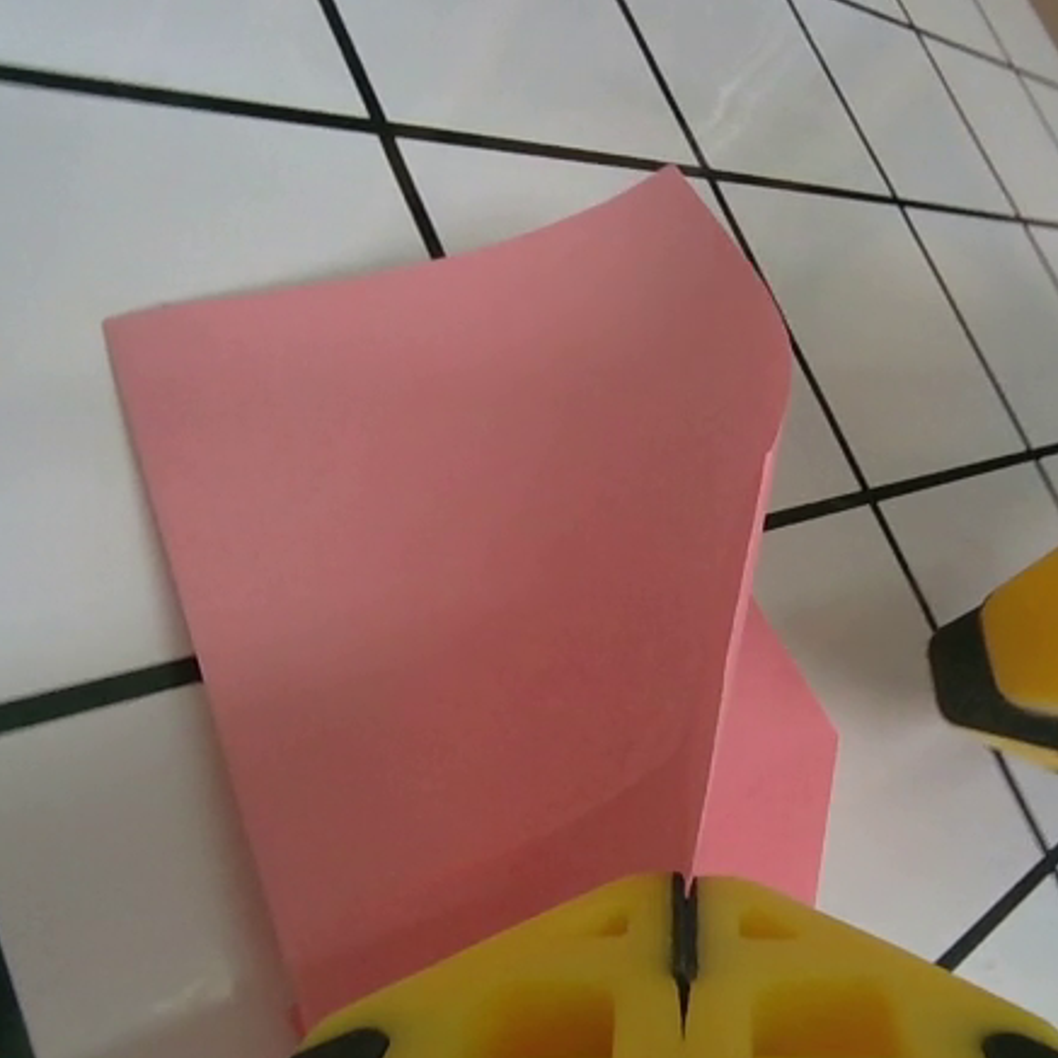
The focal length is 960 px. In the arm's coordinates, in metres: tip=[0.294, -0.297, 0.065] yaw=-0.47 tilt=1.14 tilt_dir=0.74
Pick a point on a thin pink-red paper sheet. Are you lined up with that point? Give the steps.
Thin pink-red paper sheet: at (458, 596)
Where the gripper would land, going straight down: (436, 993)
Error right in the image ~ -0.008 m (measured parallel to the ground, though from here the point appears right of the landing spot)
Error up in the image ~ 0.059 m
Image right, in the arm's axes = (cos(yaw), sin(yaw)) = (cos(-0.47), sin(-0.47)) = (0.892, -0.453)
Image up, in the arm's axes = (-sin(yaw), cos(yaw)) = (0.453, 0.892)
Move = error right * image right + error up * image up = -0.008 * (0.892, -0.453) + 0.059 * (0.453, 0.892) = (0.020, 0.056) m
Target = tip + move = (0.294, -0.297) + (0.020, 0.056) = (0.314, -0.241) m
Length of the move = sqrt(0.020**2 + 0.056**2) = 0.059 m
Lined up (within 0.02 m)? 0.059 >= 0.02, so no
